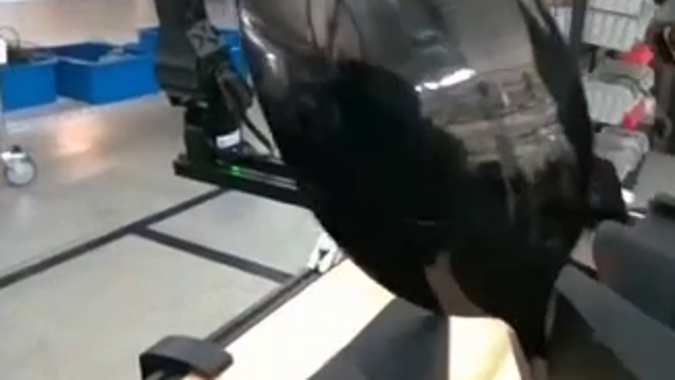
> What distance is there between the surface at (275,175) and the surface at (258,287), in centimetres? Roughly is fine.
138 cm
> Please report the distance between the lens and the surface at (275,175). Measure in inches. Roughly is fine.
30 in
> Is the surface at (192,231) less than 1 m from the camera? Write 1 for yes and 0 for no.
0
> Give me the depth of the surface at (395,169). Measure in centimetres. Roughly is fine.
8 cm
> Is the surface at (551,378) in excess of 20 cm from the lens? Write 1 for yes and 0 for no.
0
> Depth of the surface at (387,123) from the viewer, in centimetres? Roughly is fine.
8 cm
